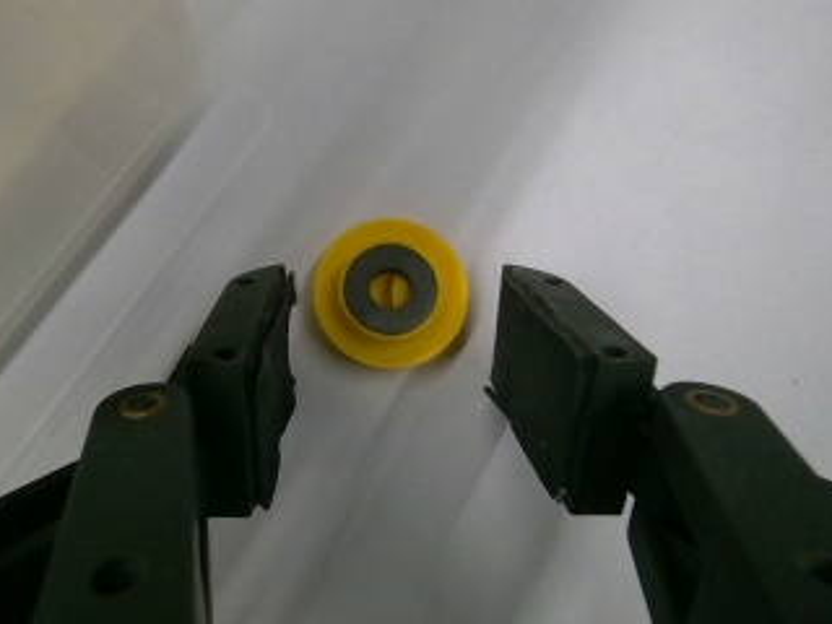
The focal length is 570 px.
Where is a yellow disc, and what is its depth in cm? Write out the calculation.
Position in the image: (380, 349)
Opposite edges: (315, 293), (466, 293)
Size in the image = 466 − 315 = 151 px
True size ≈ 2.9 cm
Depth = focal length × true size ÷ size in the image = 570 × 2.9 ÷ 151 = 10.9 cm
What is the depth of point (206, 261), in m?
0.12
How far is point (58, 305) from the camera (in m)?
0.11
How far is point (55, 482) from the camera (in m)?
0.07
